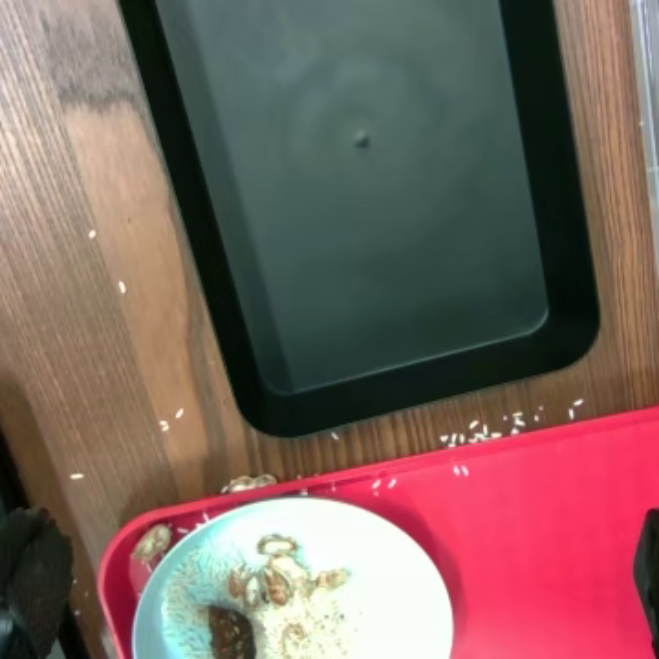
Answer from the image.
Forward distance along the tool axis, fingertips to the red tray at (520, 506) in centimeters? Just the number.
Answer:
20.6
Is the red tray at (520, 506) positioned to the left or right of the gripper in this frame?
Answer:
right
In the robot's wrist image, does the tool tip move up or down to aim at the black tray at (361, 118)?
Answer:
up
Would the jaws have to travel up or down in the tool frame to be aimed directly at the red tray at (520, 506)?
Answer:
down
